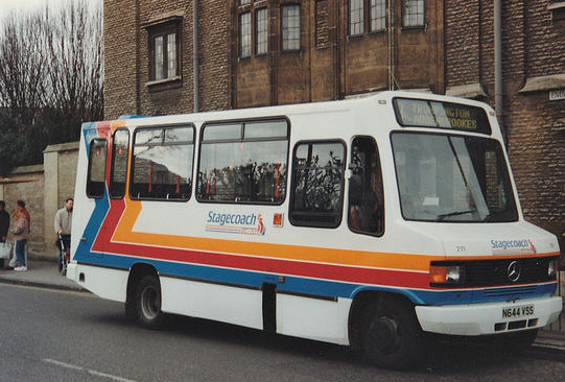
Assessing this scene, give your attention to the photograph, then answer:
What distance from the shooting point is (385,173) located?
334 inches

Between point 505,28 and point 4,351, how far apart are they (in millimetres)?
11300

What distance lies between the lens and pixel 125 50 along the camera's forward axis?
2602 centimetres

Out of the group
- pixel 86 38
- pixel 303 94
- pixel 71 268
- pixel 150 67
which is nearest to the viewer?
pixel 71 268

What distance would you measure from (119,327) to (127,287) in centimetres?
61

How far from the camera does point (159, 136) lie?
38.9 feet

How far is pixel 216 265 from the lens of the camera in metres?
10.4

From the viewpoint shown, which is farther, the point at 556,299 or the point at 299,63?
the point at 299,63

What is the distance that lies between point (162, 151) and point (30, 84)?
34526 millimetres

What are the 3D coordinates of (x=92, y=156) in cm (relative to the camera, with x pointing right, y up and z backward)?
(-310, 57, -1299)

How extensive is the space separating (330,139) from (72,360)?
154 inches

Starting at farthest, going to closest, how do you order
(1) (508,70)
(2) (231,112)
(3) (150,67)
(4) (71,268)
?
(3) (150,67) > (1) (508,70) > (4) (71,268) > (2) (231,112)

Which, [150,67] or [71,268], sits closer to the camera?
[71,268]

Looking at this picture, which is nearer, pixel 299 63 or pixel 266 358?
pixel 266 358

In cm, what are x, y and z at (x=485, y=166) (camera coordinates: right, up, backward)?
(236, 29, -917)

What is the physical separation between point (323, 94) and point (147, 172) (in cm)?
862

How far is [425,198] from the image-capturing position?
8496mm

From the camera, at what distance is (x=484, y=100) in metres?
16.2

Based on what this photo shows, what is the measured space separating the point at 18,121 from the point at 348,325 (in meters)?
38.0

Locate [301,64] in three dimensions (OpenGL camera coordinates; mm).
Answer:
(486, 3274, -20407)

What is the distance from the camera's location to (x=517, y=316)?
27.2 ft

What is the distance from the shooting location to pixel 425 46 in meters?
17.3

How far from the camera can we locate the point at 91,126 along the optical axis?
13.2 m
